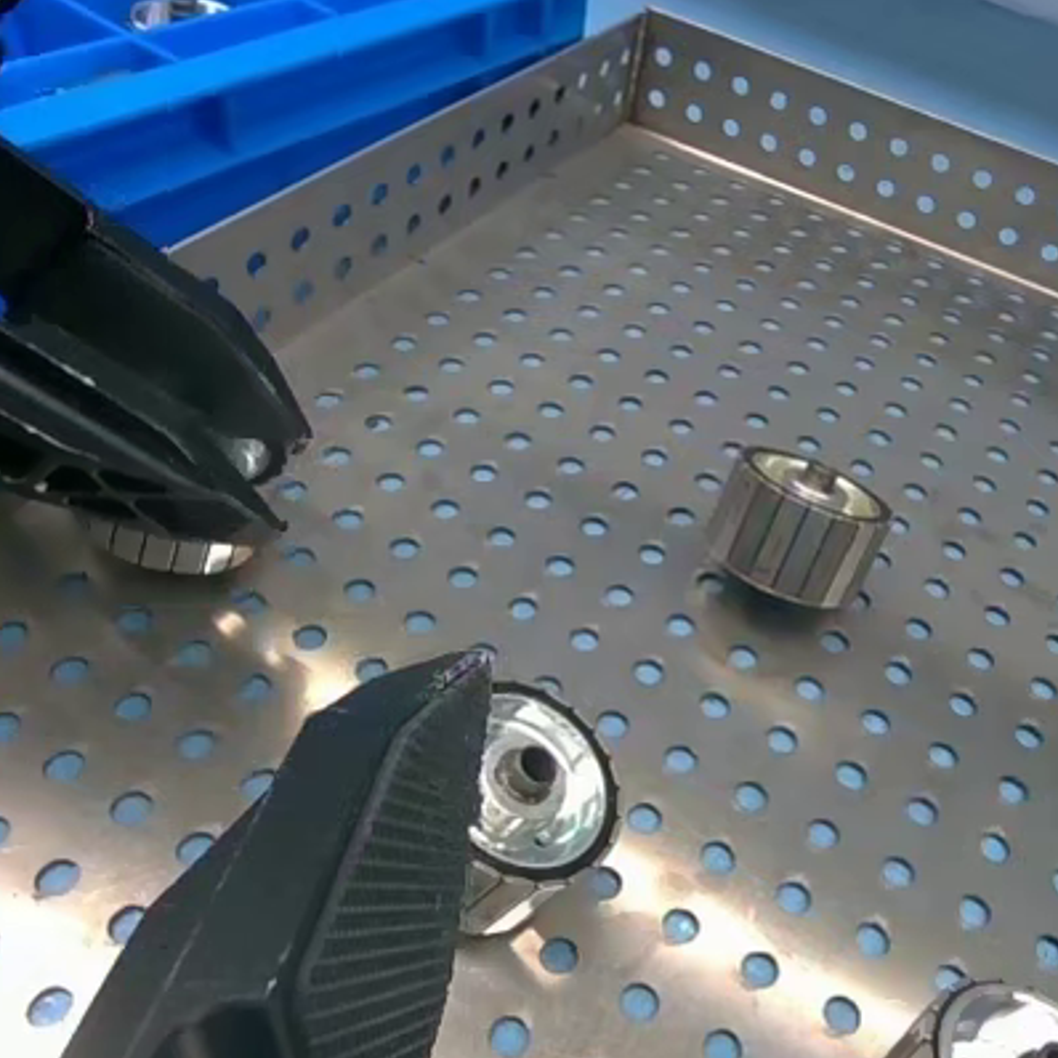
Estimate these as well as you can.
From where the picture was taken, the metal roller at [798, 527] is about 0.224 m away.
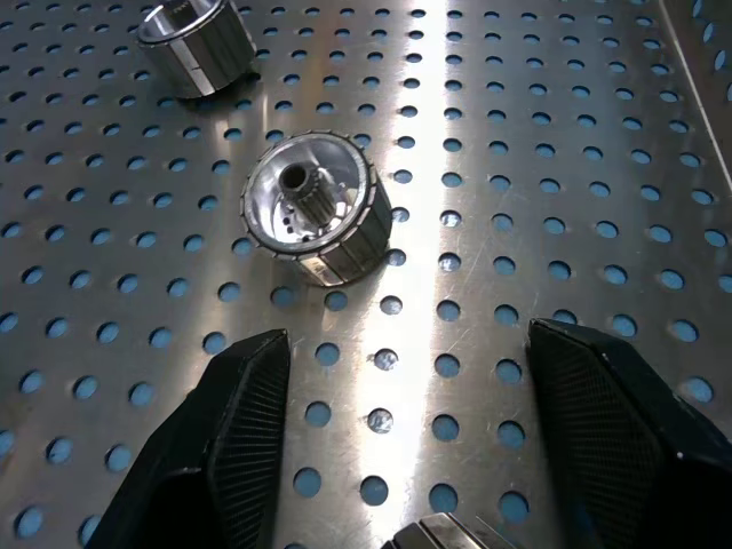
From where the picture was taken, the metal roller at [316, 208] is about 0.106 m away.
